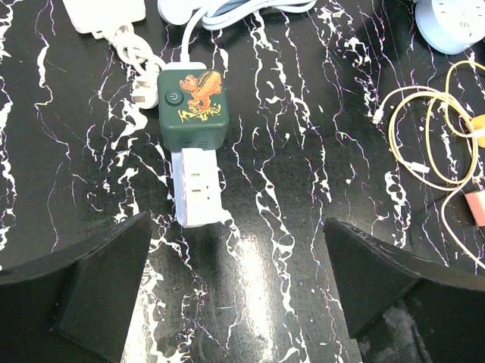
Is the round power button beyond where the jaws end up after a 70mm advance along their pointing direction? Yep.
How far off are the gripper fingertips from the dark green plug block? 133mm.
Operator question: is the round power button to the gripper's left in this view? Yep.
